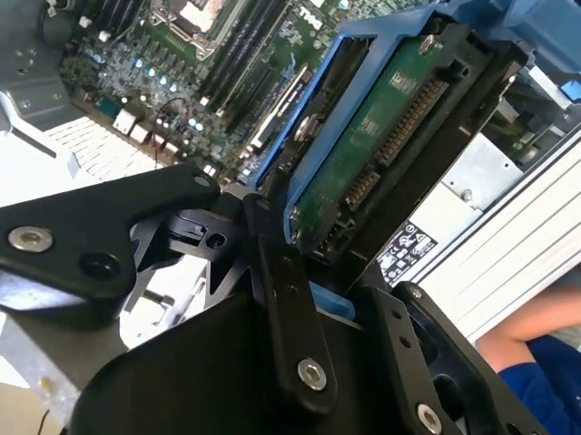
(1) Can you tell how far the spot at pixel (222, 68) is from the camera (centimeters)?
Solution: 38.8cm
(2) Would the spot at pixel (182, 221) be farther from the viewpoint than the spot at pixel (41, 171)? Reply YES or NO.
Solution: NO
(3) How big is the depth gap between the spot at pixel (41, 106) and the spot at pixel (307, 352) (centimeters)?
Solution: 24.2cm
